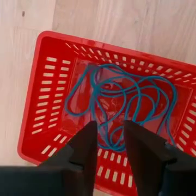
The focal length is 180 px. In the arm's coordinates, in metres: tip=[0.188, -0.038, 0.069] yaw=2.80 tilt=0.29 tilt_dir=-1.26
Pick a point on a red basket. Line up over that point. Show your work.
Red basket: at (48, 82)
Where the gripper would land: (116, 109)
Offset right in the picture ≈ -0.060 m
Offset up in the picture ≈ 0.029 m
Picture right, in the arm's axes = (cos(yaw), sin(yaw)) = (cos(2.80), sin(2.80)) = (-0.942, 0.335)
Picture up, in the arm's axes = (-sin(yaw), cos(yaw)) = (-0.335, -0.942)
Move = offset right × picture right + offset up × picture up = -0.060 × (-0.942, 0.335) + 0.029 × (-0.335, -0.942) = (0.047, -0.047) m
Goal = tip + move = (0.188, -0.038) + (0.047, -0.047) = (0.235, -0.085) m
Length of the move = √(0.047² + (-0.047)²) = 0.066 m
Lined up before the move (within 0.02 m)? 0.066 ≥ 0.02, so no
